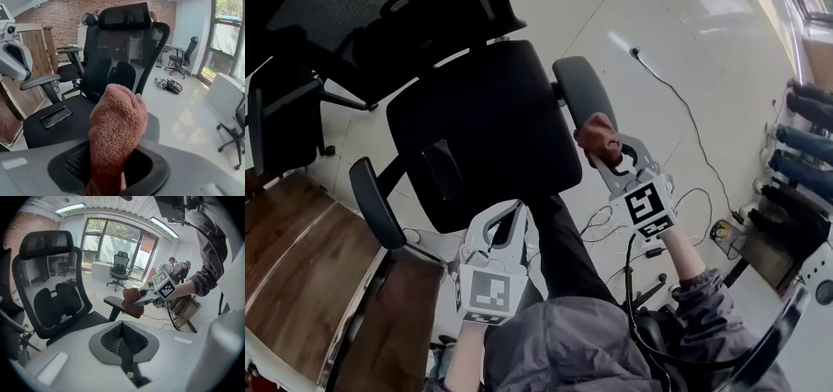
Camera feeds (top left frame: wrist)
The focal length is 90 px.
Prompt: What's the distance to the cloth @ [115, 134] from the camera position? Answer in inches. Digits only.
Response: 2.6

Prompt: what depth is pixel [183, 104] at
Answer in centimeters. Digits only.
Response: 128.4

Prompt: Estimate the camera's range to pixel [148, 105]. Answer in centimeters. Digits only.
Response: 120.6

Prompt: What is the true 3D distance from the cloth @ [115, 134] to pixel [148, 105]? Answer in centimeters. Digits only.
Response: 120.2

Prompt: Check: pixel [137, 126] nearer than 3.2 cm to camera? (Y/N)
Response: N.

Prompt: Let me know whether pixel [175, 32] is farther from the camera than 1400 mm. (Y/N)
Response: Y.

